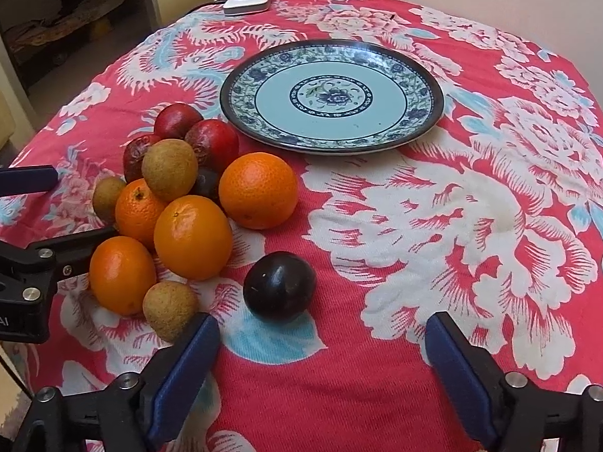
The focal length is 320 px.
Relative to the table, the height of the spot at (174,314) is 1.7 cm.
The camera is 12.1 cm above the table.
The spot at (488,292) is 0.0 cm above the table.
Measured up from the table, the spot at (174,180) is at 3.6 cm.
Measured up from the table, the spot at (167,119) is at 2.4 cm.
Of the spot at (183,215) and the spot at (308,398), the spot at (183,215) is higher.
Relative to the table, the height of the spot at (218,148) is 2.0 cm.
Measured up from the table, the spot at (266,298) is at 1.9 cm.
